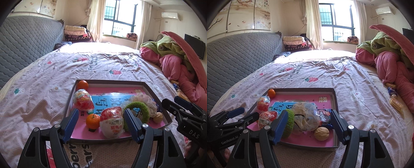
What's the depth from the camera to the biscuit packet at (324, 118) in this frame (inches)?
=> Around 7 inches.
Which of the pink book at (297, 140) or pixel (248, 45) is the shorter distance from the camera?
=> The pink book at (297, 140).
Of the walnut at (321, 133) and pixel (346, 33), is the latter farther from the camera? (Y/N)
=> Y.
